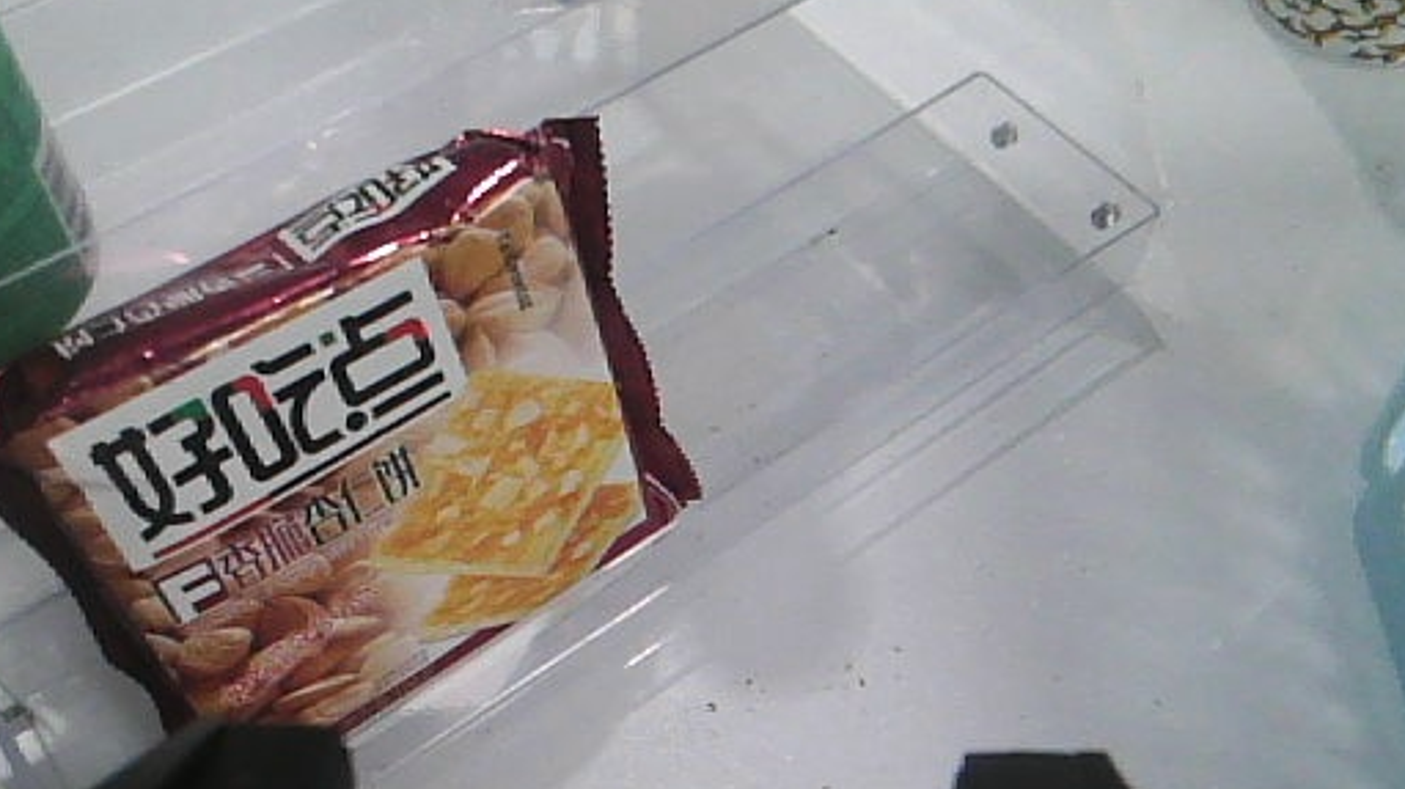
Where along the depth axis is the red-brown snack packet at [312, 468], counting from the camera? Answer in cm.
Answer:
28.3
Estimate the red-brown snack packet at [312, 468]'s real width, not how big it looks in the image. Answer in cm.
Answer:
13.6
